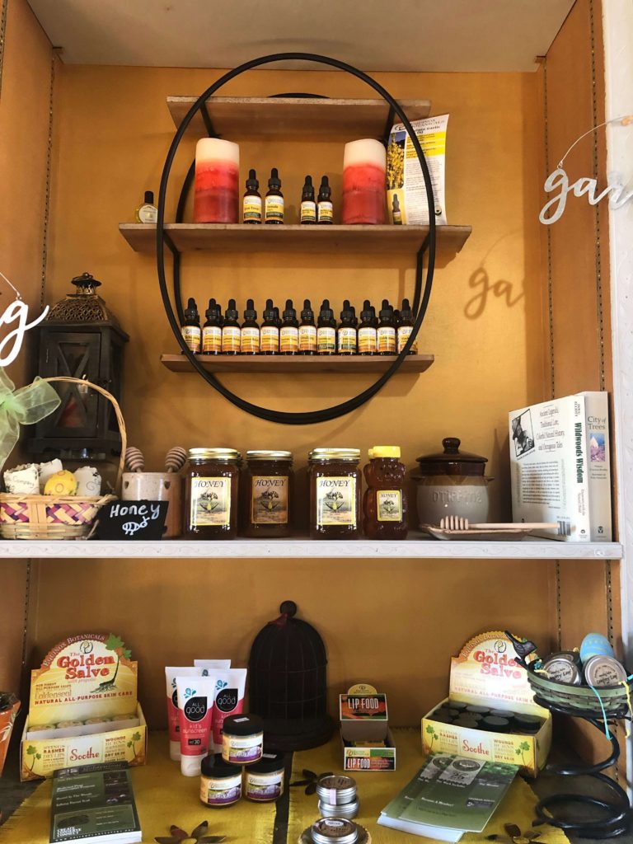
Tip to tip, the book @ <563, 466> measures about 22 centimetres.
Side to side, the width of the book @ <563, 466> is about 15 centimetres.
The width across the black metal oval hoop works out to 49 centimetres.
Taking its longest dimension, the decorative lantern @ <85, 358> measures about 31 centimetres.
Physically, the honey jar with label @ <211, 494> is about 14 centimetres in length.
